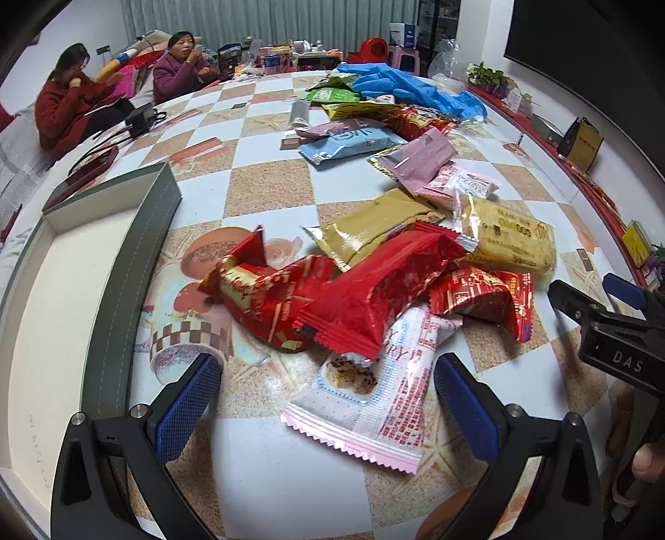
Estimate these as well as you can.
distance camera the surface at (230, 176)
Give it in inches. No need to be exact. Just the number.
7

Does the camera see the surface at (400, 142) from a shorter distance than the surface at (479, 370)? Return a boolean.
False

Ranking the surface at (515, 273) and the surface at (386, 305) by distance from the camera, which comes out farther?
surface at (515, 273)

